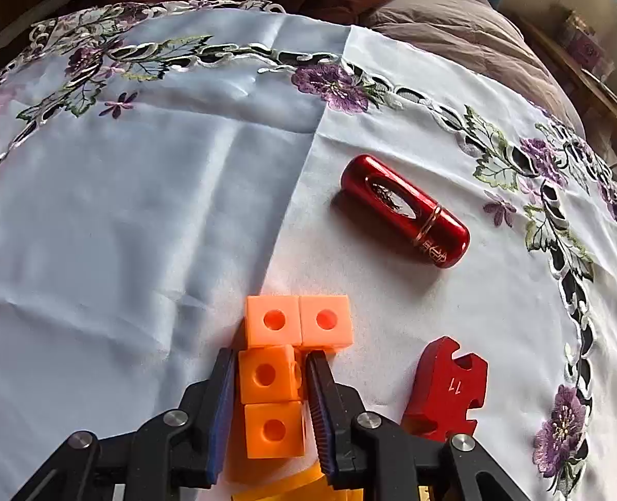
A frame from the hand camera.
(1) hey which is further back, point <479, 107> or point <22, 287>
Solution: point <479, 107>
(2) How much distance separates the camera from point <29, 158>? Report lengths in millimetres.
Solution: 142 millimeters
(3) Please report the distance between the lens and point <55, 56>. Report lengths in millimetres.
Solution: 207 millimeters
